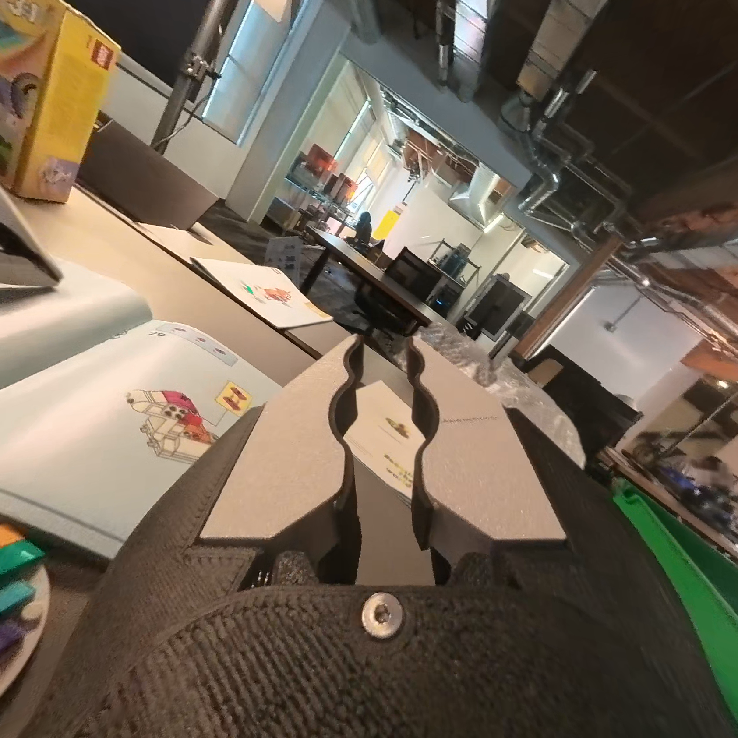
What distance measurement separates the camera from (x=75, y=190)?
382 mm

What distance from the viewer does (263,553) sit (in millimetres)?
63

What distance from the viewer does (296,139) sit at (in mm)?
4808

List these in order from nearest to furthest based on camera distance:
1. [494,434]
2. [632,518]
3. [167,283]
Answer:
[494,434] → [632,518] → [167,283]

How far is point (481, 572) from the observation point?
2.25 inches

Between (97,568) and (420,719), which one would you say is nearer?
(420,719)

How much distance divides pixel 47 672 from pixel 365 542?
0.139 m

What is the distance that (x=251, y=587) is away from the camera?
59 mm

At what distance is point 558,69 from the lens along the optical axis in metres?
2.859

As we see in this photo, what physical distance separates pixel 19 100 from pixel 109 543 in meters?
0.344

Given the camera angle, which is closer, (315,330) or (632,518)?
(632,518)

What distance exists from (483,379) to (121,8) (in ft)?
6.617

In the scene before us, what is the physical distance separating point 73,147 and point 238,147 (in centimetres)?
523.0

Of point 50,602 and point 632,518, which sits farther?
point 632,518

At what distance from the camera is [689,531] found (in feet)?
0.946

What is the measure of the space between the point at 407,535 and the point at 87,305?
244 mm

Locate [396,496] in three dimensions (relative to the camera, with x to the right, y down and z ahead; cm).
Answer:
(2.2, 9.6, 26.4)

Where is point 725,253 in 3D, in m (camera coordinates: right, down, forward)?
(3.224, -1.037, 3.014)

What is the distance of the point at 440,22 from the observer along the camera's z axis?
11.413 feet

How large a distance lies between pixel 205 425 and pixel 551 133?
5.085 m

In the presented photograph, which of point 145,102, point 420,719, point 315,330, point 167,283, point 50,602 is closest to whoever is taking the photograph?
point 420,719

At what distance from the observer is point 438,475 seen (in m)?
0.075

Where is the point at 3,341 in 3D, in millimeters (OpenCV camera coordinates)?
(-163, -12, 167)
